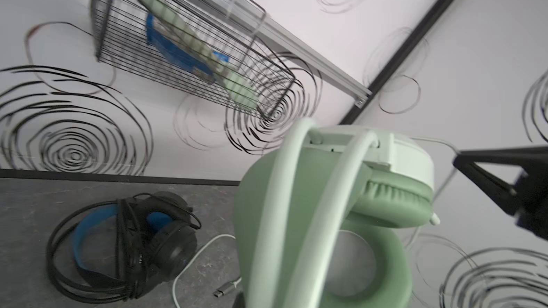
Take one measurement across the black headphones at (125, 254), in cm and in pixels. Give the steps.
Actual span ≈ 17.6 cm
Edge pixels: (113, 200), (135, 298)
Span in the image = √((135 - 113)² + (298 - 200)²) = 100 px
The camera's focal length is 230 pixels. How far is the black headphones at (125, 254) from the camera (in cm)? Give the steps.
Distance from the camera = focal length · actual span / span in the image = 230 · 17.6 / 100 = 40.5 cm
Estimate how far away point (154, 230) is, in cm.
44.1
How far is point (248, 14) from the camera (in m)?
0.427
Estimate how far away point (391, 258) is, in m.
0.179
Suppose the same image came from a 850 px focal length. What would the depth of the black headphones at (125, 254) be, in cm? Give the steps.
Distance from the camera = focal length · actual span / span in the image = 850 · 17.6 / 100 = 149.6 cm
